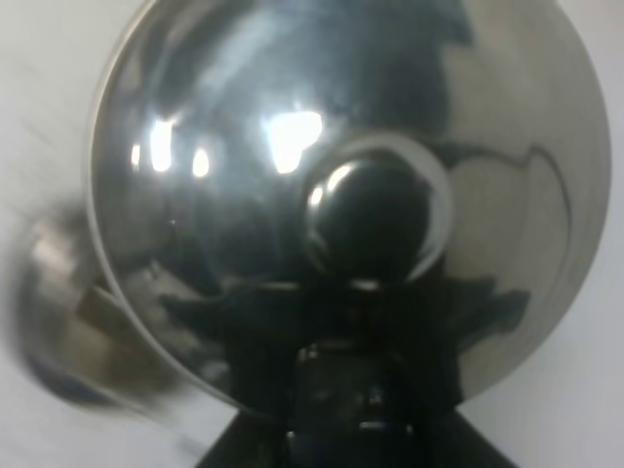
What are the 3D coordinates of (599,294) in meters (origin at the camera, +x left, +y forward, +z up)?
(-0.178, 0.376, -0.037)

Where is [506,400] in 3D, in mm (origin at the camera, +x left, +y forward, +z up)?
(-115, 359, -99)

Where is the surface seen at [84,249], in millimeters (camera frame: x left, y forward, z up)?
(104, 270, -6)

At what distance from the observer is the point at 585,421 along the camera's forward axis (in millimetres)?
381

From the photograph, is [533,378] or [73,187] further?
[533,378]

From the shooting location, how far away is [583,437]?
38.2cm

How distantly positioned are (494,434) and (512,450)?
17 millimetres

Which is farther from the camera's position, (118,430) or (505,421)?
(505,421)

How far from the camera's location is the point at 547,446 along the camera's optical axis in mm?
373

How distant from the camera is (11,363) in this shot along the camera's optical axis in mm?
267

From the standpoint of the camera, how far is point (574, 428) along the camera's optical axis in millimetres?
379

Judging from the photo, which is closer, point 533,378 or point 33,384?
point 33,384

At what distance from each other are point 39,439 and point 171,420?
0.192 ft

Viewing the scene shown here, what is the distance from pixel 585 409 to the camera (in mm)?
381

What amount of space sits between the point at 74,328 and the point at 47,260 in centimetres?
3.3

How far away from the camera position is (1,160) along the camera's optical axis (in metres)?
0.257

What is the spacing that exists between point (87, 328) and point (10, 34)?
13.1 centimetres

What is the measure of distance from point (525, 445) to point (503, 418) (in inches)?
0.97

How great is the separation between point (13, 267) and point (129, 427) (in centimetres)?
9.2

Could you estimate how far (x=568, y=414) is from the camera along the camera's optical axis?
37.6cm

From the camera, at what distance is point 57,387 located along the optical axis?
273 millimetres
